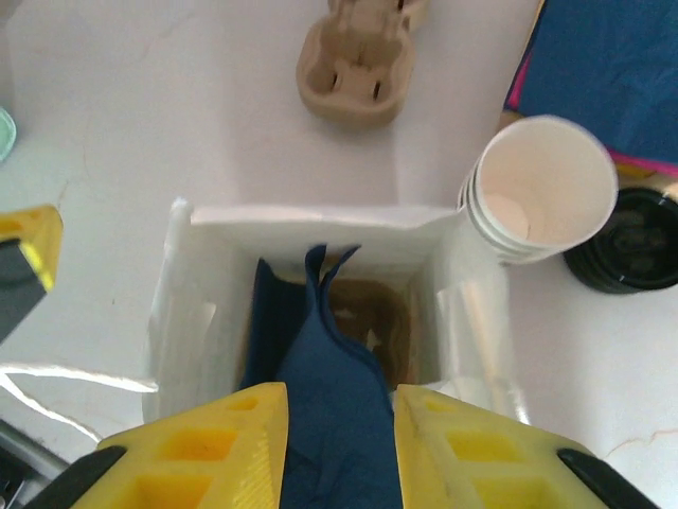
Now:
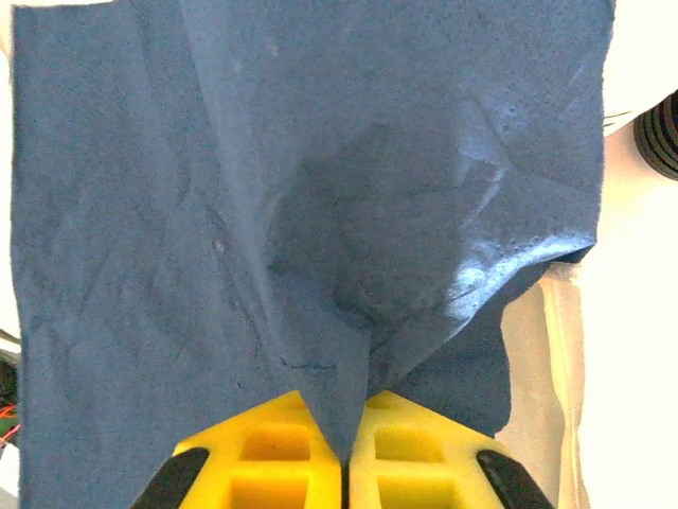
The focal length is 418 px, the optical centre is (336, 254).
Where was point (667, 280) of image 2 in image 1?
[591, 372]
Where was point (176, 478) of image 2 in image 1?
on the gripper
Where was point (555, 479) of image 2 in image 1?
out of view
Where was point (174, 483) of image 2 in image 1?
on the gripper
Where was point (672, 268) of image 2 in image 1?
[594, 362]
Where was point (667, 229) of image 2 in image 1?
[589, 329]
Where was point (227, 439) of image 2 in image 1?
on the gripper
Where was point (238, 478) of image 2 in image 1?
on the gripper
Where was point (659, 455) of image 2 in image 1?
out of view
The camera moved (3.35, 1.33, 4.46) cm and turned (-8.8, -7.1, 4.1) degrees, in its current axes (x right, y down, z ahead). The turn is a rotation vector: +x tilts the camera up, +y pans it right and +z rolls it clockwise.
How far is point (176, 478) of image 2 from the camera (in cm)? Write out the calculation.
In image 1: it moves with the camera, so can't triangulate
Depth ≈ 5.6 cm
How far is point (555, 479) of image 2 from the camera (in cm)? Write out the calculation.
In image 1: out of view, so can't triangulate
Depth ≈ 32.7 cm
